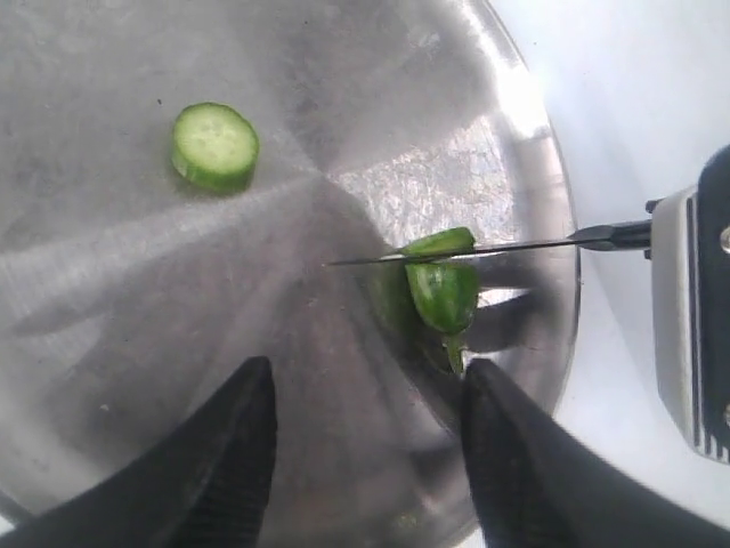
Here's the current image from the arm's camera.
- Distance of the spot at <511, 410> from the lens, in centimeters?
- 9.8 centimeters
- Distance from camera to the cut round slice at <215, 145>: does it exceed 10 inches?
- No
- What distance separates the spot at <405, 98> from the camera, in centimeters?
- 23.7 centimeters
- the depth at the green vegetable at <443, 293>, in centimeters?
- 18.6 centimeters
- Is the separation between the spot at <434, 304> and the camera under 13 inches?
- Yes
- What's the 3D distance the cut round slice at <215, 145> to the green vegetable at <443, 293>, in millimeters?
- 86 millimeters
